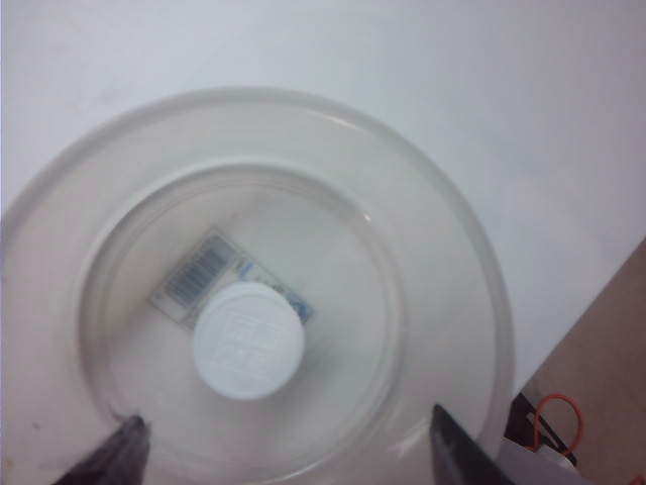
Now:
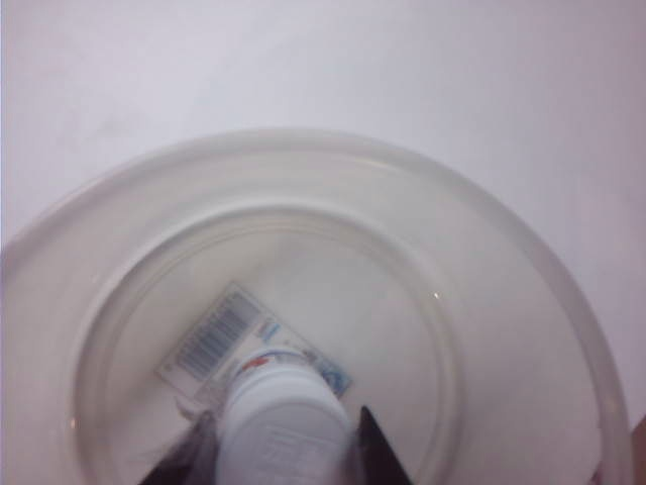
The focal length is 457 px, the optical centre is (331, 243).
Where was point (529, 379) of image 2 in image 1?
[461, 312]
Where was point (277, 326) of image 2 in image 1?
[250, 265]
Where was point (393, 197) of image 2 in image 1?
[349, 159]
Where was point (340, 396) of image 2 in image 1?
[304, 322]
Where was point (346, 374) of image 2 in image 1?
[310, 305]
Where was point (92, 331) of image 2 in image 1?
[95, 264]
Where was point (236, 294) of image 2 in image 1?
[216, 237]
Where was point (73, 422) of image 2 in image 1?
[78, 340]
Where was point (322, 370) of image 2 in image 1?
[289, 300]
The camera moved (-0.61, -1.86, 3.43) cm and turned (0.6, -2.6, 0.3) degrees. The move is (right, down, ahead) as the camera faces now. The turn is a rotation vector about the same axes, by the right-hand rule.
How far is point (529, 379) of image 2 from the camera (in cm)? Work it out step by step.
Same point in image 1: (461, 312)
Lens distortion: small
Without the rotation = (461, 312) rotated by (-0.6, 2.6, -0.3) degrees = (484, 317)
Shift in y = 317 - 379 = -62 px
Pixels from centre = 317 - 243 = 74 px
Depth = (focal length * move down - pixels from centre * move ahead) / shift = (457 * (-1.86) - 74 * 3.43) / (-62) = (-850.02 - 253.82) / (-62) = -1103.84 / (-62) = 17.8 cm
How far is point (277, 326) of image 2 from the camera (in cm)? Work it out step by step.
Same point in image 1: (250, 265)
Lens distortion: small
Without the rotation = (250, 265) rotated by (-0.6, 2.6, -0.3) degrees = (271, 270)
Shift in y = 270 - 326 = -56 px
Pixels from centre = 270 - 243 = 27 px
Depth = (focal length * move down - pixels from centre * move ahead) / shift = (457 * (-1.86) - 27 * 3.43) / (-56) = (-850.02 - 92.61) / (-56) = -942.63 / (-56) = 16.8 cm
